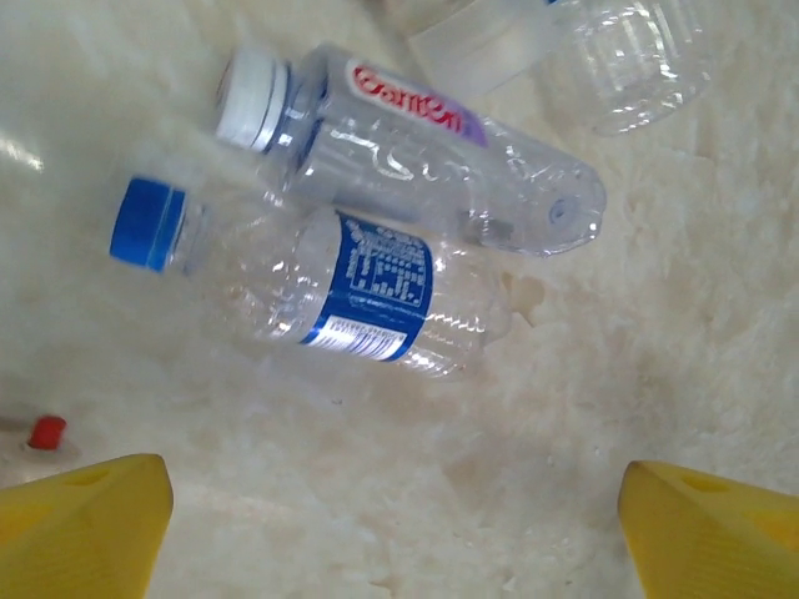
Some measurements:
Input: Suppose the blue-labelled bottle seen at 326,280 and the blue cap seen at 151,211 switched positions. On which side of the blue cap seen at 151,211 would the blue-labelled bottle seen at 326,280 then be, right or left?
Output: left
Input: Suppose another picture is butted against this photo's left edge. Is the blue cap seen at 151,211 nearer that shared border than the opposite edge?
Output: yes
